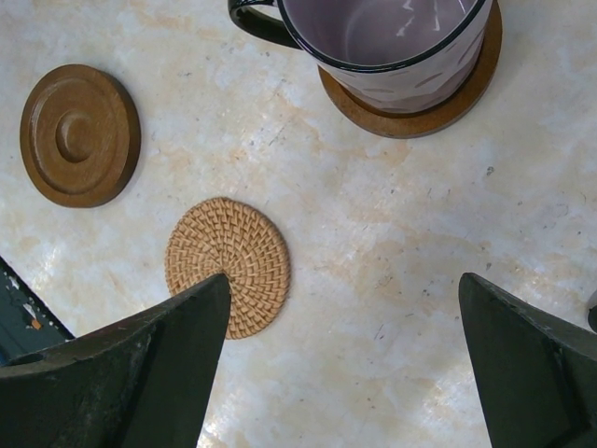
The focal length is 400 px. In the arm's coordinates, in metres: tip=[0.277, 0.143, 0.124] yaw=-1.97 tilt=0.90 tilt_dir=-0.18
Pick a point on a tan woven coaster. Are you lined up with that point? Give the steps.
Tan woven coaster: pixel (227, 238)
Where the gripper would land if lowered vertically: (391, 259)
Gap right in the image ≈ -0.115 m
Gap up in the image ≈ 0.012 m
Image right, in the arm's axes = (cos(yaw), sin(yaw)) = (cos(-1.97), sin(-1.97)) = (-0.389, -0.921)
Image up, in the arm's axes = (-sin(yaw), cos(yaw)) = (0.921, -0.389)
Move = gap right × image right + gap up × image up = -0.115 × (-0.389, -0.921) + 0.012 × (0.921, -0.389) = (0.056, 0.101) m
Target = tip + move = (0.277, 0.143) + (0.056, 0.101) = (0.333, 0.244) m
Length of the move = √(0.056² + 0.101²) = 0.115 m
Lined up (within 0.02 m)? 0.115 ≥ 0.02, so no
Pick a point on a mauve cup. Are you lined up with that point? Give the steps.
Mauve cup: pixel (396, 47)
Where the gripper would land if lowered vertically: (391, 259)
Gap right in the image ≈ 0.005 m
Gap up in the image ≈ 0.128 m
Image right, in the arm's axes = (cos(yaw), sin(yaw)) = (cos(-1.97), sin(-1.97)) = (-0.389, -0.921)
Image up, in the arm's axes = (-sin(yaw), cos(yaw)) = (0.921, -0.389)
Move = gap right × image right + gap up × image up = 0.005 × (-0.389, -0.921) + 0.128 × (0.921, -0.389) = (0.116, -0.054) m
Target = tip + move = (0.277, 0.143) + (0.116, -0.054) = (0.393, 0.089) m
Length of the move = √(0.116² + (-0.054)²) = 0.128 m
Lined up (within 0.02 m)? 0.128 ≥ 0.02, so no
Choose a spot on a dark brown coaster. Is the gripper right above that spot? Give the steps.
Dark brown coaster: pixel (81, 125)
Where the gripper would land if lowered vertically: (391, 259)
Gap right in the image ≈ -0.241 m
Gap up in the image ≈ 0.098 m
Image right, in the arm's axes = (cos(yaw), sin(yaw)) = (cos(-1.97), sin(-1.97)) = (-0.389, -0.921)
Image up, in the arm's axes = (-sin(yaw), cos(yaw)) = (0.921, -0.389)
Move = gap right × image right + gap up × image up = -0.241 × (-0.389, -0.921) + 0.098 × (0.921, -0.389) = (0.184, 0.184) m
Target = tip + move = (0.277, 0.143) + (0.184, 0.184) = (0.461, 0.327) m
Length of the move = √(0.184² + 0.184²) = 0.260 m
Lined up (within 0.02 m)? 0.260 ≥ 0.02, so no
